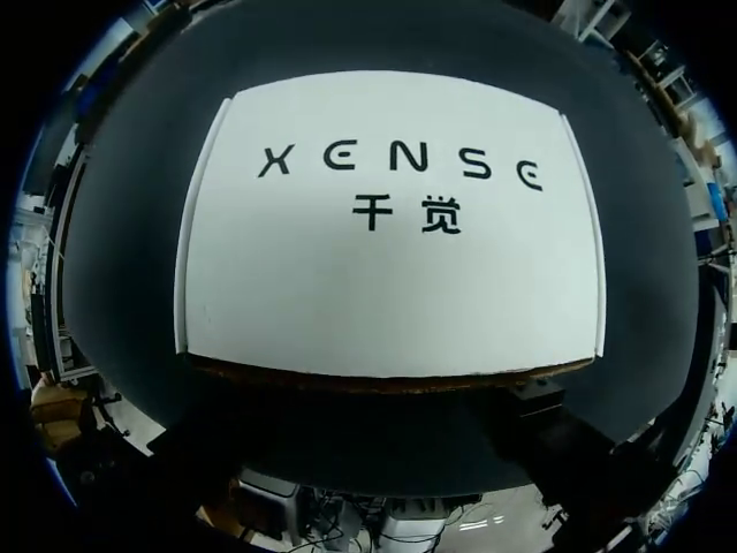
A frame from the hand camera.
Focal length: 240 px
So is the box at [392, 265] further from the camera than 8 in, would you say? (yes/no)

no

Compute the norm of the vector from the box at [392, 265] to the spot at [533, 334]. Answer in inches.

2.3 in or so.

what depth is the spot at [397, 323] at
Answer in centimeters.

About 7.7 cm from the camera.

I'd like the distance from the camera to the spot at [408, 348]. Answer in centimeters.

Its depth is about 7.6 cm.

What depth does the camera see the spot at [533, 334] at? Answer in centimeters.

7.5 cm, roughly.

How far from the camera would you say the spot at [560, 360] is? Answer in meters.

Around 0.073 m.

